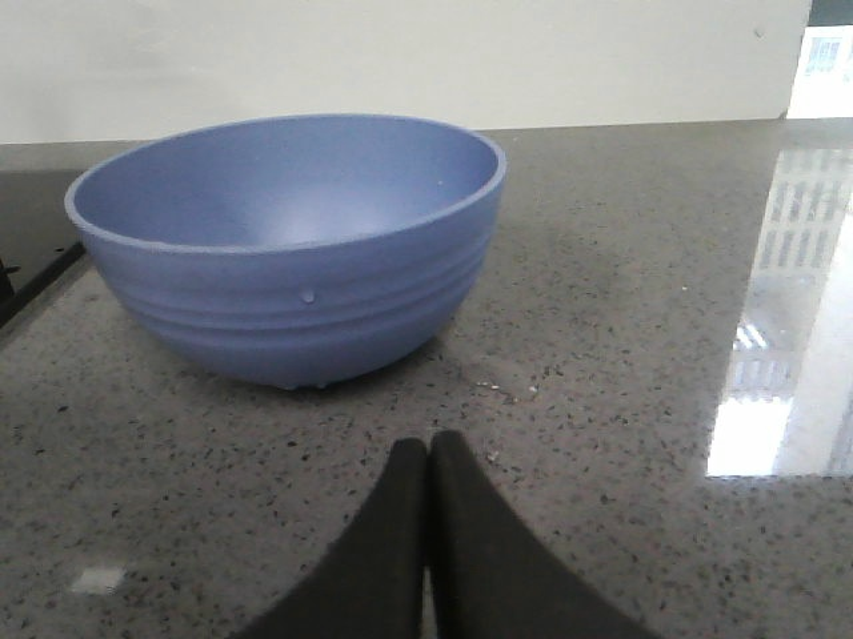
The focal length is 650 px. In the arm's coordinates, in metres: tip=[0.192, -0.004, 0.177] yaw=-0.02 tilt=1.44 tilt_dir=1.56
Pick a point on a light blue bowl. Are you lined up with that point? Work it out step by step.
Light blue bowl: pixel (295, 252)
Going straight down, the gripper lands: below the picture
Error right in the picture ≈ -0.033 m
Error up in the picture ≈ 0.068 m
Picture right, in the arm's axes = (cos(yaw), sin(yaw)) = (cos(-0.02), sin(-0.02)) = (1.000, -0.020)
Picture up, in the arm's axes = (-sin(yaw), cos(yaw)) = (0.020, 1.000)
Move = error right × picture right + error up × picture up = -0.033 × (1.000, -0.020) + 0.068 × (0.020, 1.000) = (-0.032, 0.069) m
Goal = tip + move = (0.192, -0.004) + (-0.032, 0.069) = (0.160, 0.065) m
Distance to move = √((-0.032)² + 0.069²) = 0.076 m
Lined up (within 0.02 m)? 0.076 ≥ 0.02, so no
